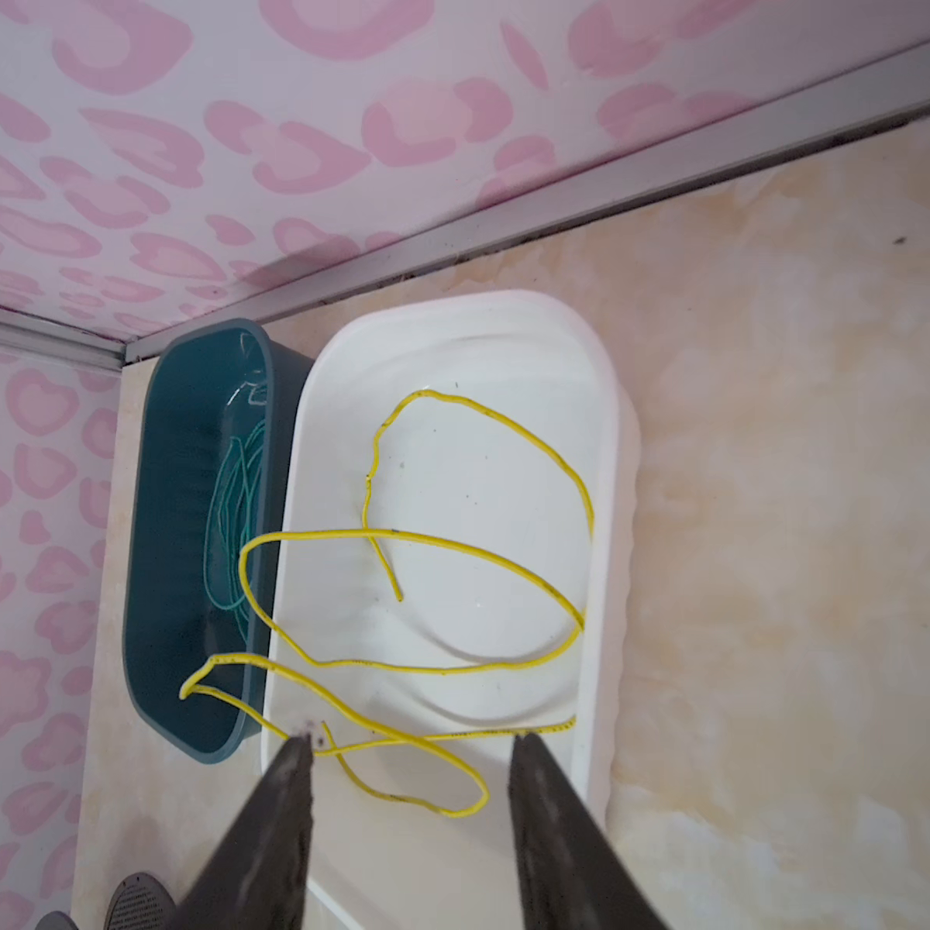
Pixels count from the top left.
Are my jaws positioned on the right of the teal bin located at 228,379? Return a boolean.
true
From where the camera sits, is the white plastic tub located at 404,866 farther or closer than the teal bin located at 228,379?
closer
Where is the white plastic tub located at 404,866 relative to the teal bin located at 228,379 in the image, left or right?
right
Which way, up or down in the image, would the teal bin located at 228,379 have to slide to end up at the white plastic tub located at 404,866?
down
